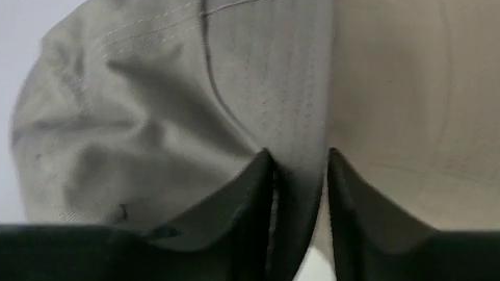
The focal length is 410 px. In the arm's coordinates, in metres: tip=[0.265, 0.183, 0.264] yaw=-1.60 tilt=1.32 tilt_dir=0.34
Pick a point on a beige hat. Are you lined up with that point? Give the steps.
Beige hat: at (474, 145)
Going straight down, the gripper lands at: (469, 167)
Error right in the image ≈ 0.002 m
Error up in the image ≈ 0.011 m
Image right, in the arm's axes = (cos(yaw), sin(yaw)) = (cos(-1.60), sin(-1.60)) = (-0.029, -1.000)
Image up, in the arm's axes = (-sin(yaw), cos(yaw)) = (1.000, -0.029)
Move = error right * image right + error up * image up = 0.002 * (-0.029, -1.000) + 0.011 * (1.000, -0.029) = (0.011, -0.002) m
New position = tip + move = (0.265, 0.183) + (0.011, -0.002) = (0.276, 0.181) m
Distance to move = sqrt(0.011^2 + (-0.002)^2) = 0.011 m
Lined up (within 0.02 m)? 0.011 < 0.02, so yes
